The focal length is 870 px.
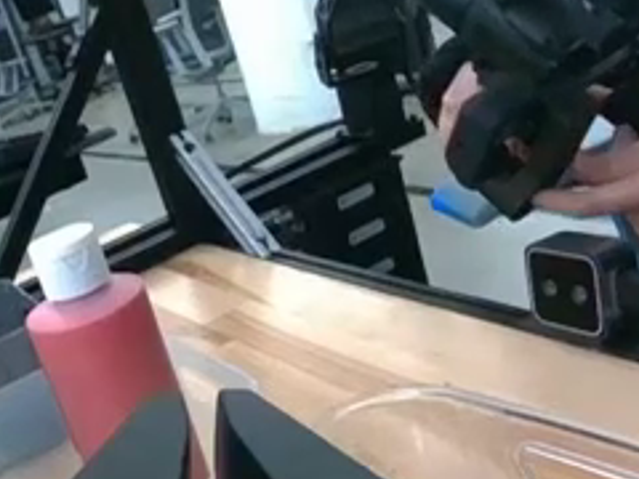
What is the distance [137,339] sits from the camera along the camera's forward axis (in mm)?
338

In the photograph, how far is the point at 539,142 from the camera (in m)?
0.47

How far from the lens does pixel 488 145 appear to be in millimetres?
467

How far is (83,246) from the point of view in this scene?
0.34 metres

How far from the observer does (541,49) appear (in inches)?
17.50

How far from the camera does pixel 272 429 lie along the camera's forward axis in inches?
3.60

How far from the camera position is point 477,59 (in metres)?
0.47

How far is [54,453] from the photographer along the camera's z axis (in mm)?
487

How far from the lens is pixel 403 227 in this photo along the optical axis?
984mm
